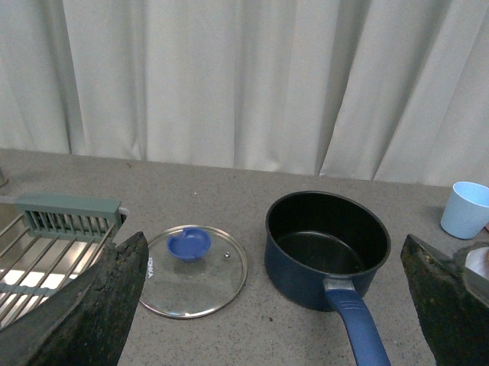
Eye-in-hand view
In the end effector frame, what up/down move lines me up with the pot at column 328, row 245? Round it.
Down: 27 centimeters
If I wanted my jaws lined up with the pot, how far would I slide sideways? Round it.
Right: 13 centimeters
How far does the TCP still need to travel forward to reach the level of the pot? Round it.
About 31 centimeters
